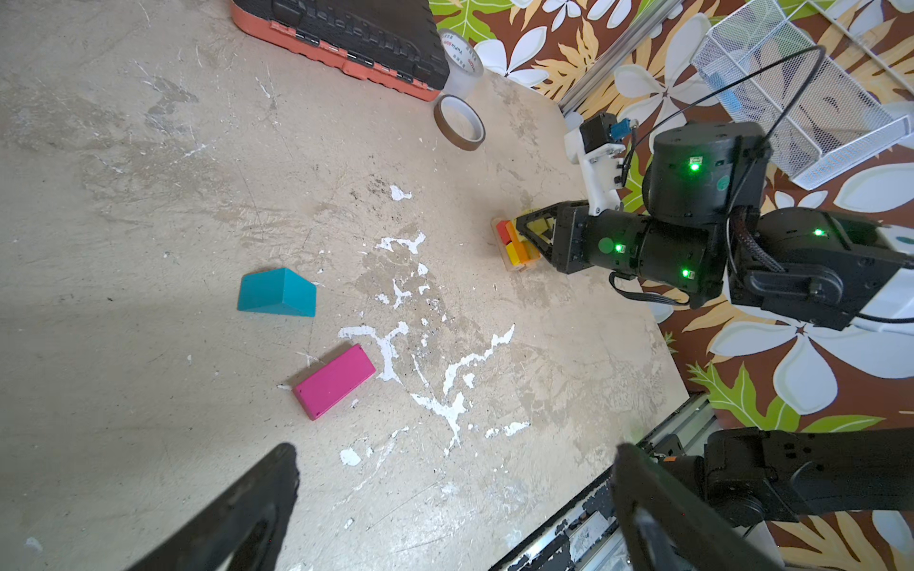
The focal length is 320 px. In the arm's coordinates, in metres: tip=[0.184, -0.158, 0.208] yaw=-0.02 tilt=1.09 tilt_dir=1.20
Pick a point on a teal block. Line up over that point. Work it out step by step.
Teal block: pixel (277, 292)
Where the gripper would land: (303, 474)
Gap right in the image ≈ -0.050 m
Gap up in the image ≈ 0.117 m
Image right, in the arm's axes = (cos(yaw), sin(yaw)) = (cos(-0.02), sin(-0.02)) = (1.000, -0.020)
Image up, in the arm's axes = (-sin(yaw), cos(yaw)) = (0.020, 1.000)
Move = gap right × image right + gap up × image up = -0.050 × (1.000, -0.020) + 0.117 × (0.020, 1.000) = (-0.048, 0.118) m
New position = tip + move = (0.184, -0.158) + (-0.048, 0.118) = (0.136, -0.040) m
Length of the move = √((-0.048)² + 0.118²) = 0.127 m
Lined up to begin with (within 0.02 m)? 0.127 ≥ 0.02, so no
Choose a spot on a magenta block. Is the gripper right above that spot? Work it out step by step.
Magenta block: pixel (350, 369)
Where the gripper would land: (303, 474)
Gap right in the image ≈ 0.019 m
Gap up in the image ≈ 0.072 m
Image right, in the arm's axes = (cos(yaw), sin(yaw)) = (cos(-0.02), sin(-0.02)) = (1.000, -0.020)
Image up, in the arm's axes = (-sin(yaw), cos(yaw)) = (0.020, 1.000)
Move = gap right × image right + gap up × image up = 0.019 × (1.000, -0.020) + 0.072 × (0.020, 1.000) = (0.020, 0.072) m
New position = tip + move = (0.184, -0.158) + (0.020, 0.072) = (0.204, -0.086) m
Length of the move = √(0.020² + 0.072²) = 0.075 m
Lined up (within 0.02 m)? 0.075 ≥ 0.02, so no
